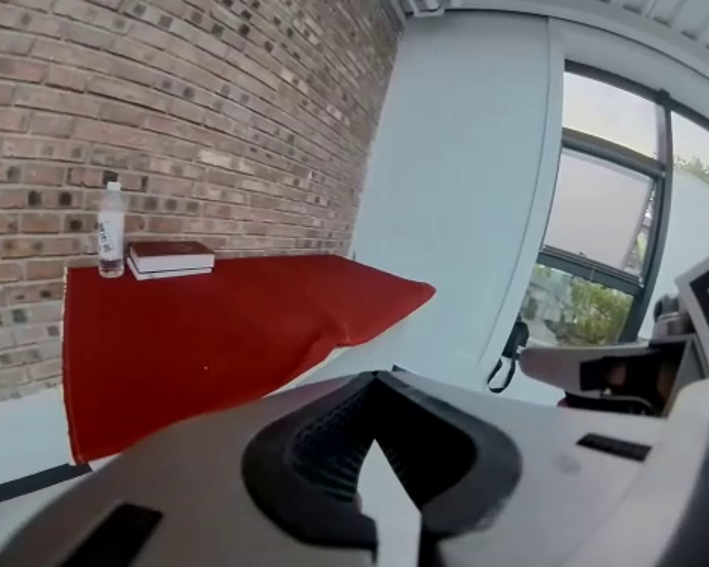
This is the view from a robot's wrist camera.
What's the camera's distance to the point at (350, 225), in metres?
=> 1.495 metres.
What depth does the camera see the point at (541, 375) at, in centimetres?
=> 14.3 centimetres.
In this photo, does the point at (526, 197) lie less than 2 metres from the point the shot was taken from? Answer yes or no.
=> Yes.
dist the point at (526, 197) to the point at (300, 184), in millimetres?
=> 1183 millimetres.
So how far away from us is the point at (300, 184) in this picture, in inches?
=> 39.5 inches.
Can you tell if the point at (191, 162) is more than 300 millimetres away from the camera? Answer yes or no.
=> Yes.
